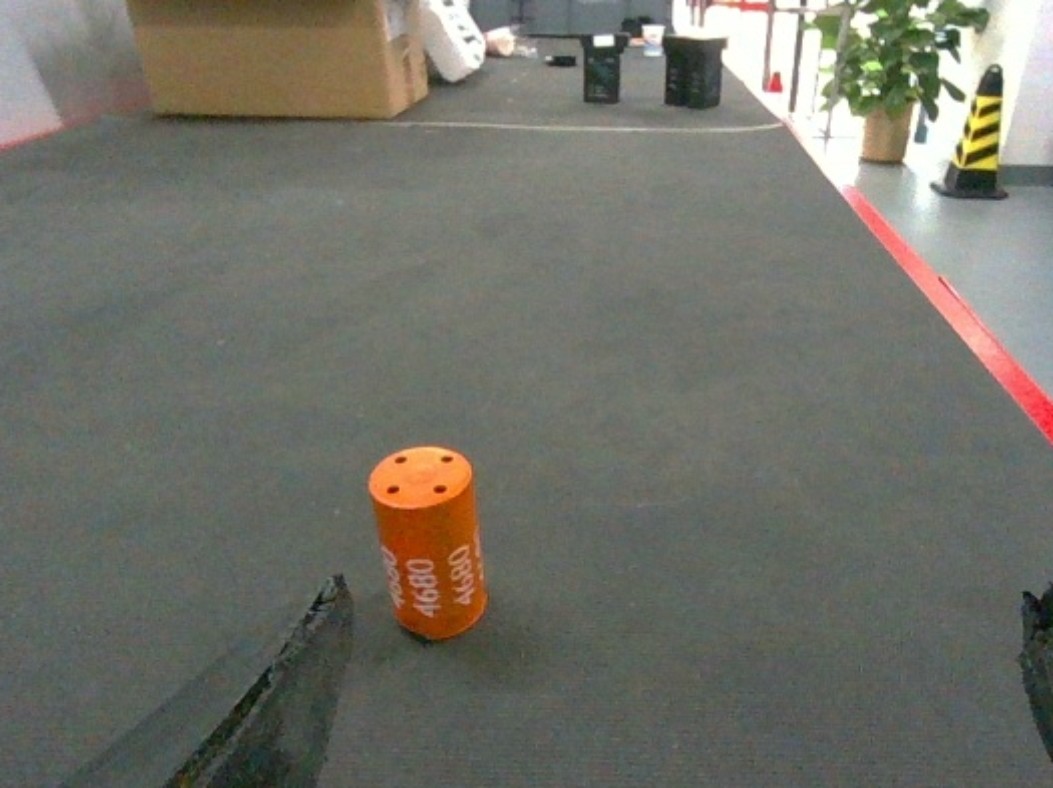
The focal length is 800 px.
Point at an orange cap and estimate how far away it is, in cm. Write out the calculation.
Pixel: (432, 540)
Edges: (414, 447), (451, 636)
Apparent size = sqrt((451 - 414)^2 + (636 - 447)^2) = 193 px
Actual size ≈ 8.9 cm
Distance from the camera = focal length * actual size / apparent size = 800 * 8.9 / 193 = 36.9 cm
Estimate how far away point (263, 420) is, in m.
0.543
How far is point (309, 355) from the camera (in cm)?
63.3
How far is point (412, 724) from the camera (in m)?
0.330
